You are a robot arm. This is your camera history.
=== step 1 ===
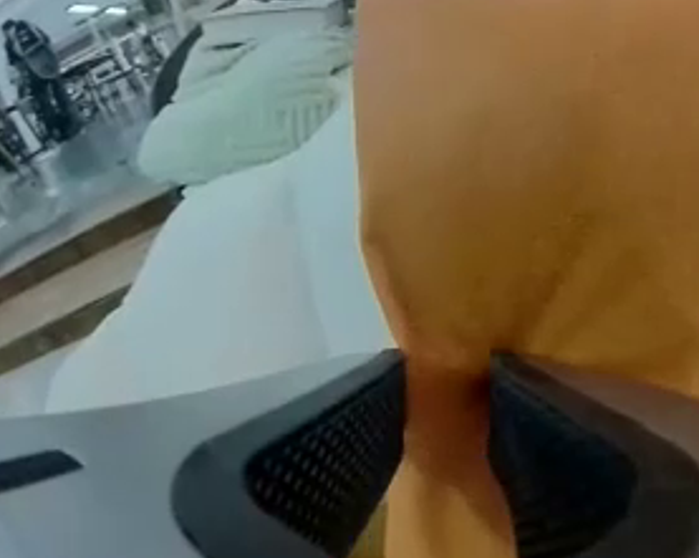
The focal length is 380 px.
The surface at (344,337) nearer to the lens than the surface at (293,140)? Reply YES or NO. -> YES
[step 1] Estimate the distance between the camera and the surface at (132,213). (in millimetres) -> 1342
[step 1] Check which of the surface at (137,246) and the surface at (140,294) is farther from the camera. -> surface at (137,246)
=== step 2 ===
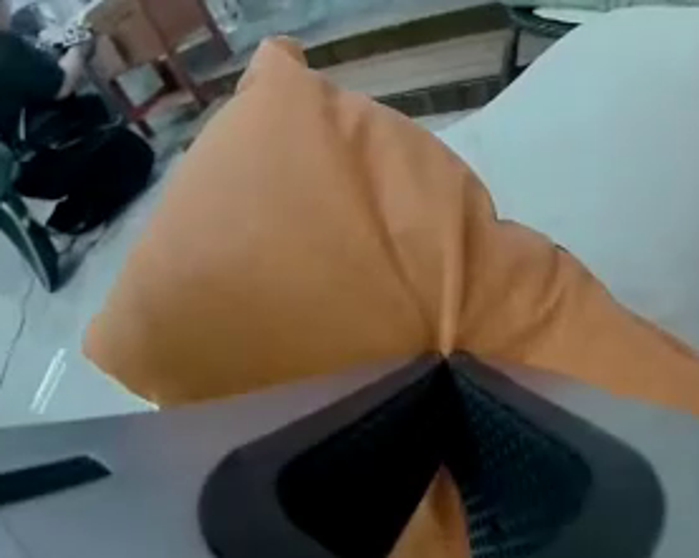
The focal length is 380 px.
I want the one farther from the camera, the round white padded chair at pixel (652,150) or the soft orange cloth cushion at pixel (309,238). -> round white padded chair
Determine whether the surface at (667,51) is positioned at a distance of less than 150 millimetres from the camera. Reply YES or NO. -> NO
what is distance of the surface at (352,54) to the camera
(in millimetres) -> 1279
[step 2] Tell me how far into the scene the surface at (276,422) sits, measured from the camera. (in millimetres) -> 83
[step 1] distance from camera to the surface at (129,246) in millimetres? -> 1335
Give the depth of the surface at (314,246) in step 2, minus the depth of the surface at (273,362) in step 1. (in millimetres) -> -218
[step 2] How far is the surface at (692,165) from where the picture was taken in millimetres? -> 209
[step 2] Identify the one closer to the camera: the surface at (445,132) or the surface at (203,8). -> surface at (445,132)
